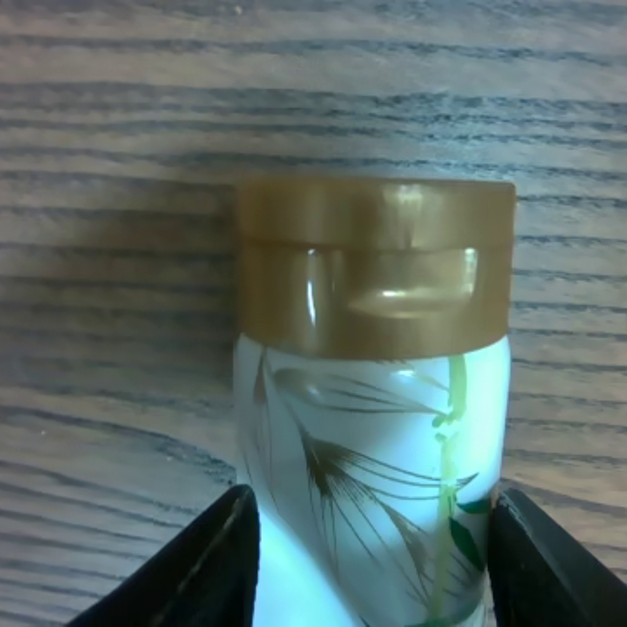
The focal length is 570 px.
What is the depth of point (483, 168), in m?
0.127
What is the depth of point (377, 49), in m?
0.123
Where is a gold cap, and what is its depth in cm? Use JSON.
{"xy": [373, 279], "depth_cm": 9.1}
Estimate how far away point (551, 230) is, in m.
0.130
